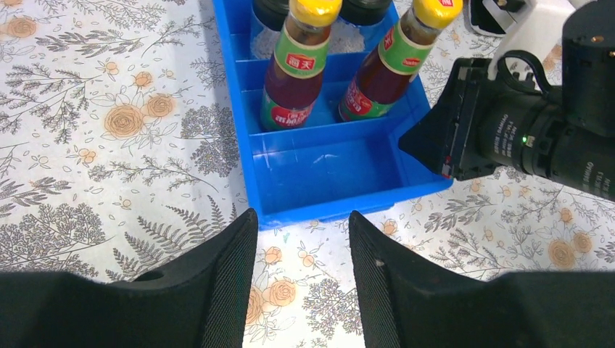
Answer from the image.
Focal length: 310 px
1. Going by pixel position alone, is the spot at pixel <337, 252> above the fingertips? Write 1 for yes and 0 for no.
0.
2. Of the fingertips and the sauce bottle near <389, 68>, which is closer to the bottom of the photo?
The fingertips are nearer the bottom of the photo than the sauce bottle near <389, 68>.
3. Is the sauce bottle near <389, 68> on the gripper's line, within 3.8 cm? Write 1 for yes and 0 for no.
0
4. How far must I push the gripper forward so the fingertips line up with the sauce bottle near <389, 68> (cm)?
Around 16.2 cm forward.
